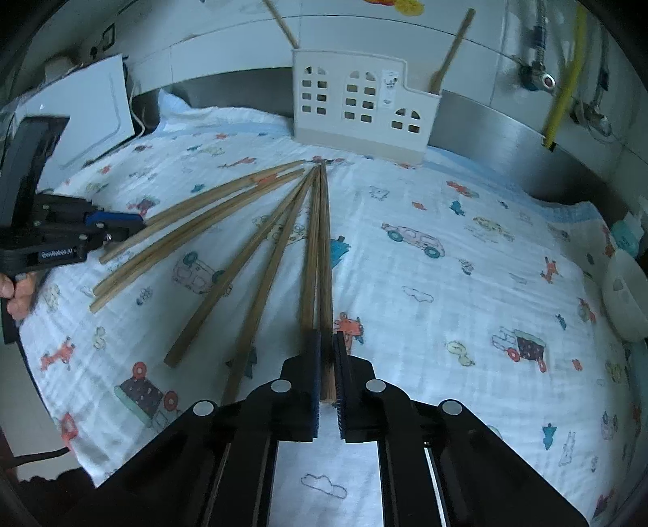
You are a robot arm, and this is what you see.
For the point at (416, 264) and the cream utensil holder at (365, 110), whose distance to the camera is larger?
the cream utensil holder at (365, 110)
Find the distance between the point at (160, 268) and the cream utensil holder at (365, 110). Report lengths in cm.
28.2 cm
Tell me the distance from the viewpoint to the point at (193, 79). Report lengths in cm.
35.4 cm
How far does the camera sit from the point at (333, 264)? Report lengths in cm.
16.8 cm
